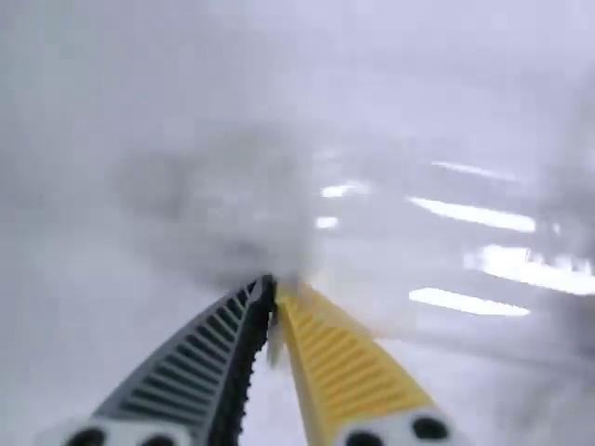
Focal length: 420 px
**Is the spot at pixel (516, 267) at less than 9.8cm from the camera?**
no

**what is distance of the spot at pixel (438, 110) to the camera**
10.8cm

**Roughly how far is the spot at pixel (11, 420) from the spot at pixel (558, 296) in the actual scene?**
19.1cm

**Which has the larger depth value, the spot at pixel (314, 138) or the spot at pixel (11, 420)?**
the spot at pixel (11, 420)

